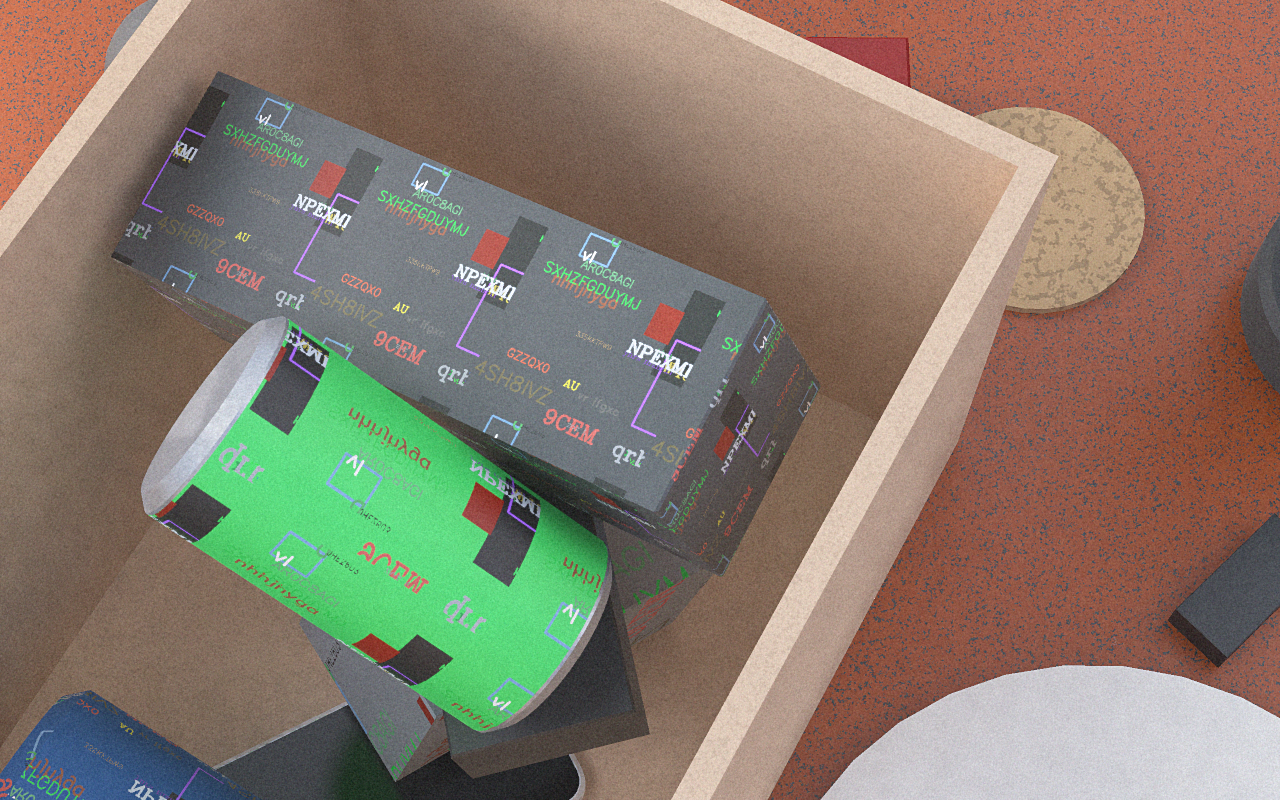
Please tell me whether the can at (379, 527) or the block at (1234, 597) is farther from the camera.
The block.
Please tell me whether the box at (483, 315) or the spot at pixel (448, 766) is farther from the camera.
The spot at pixel (448, 766).
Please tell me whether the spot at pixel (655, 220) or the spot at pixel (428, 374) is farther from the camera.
The spot at pixel (655, 220).
